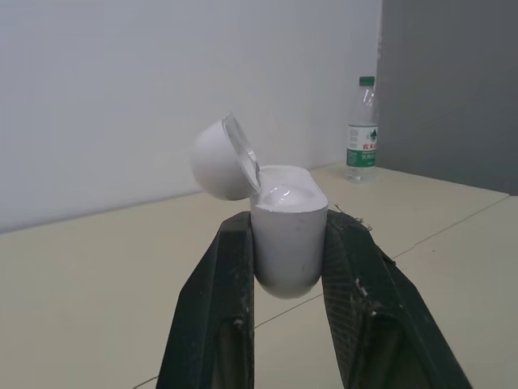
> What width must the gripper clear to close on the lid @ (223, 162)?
0.017 meters
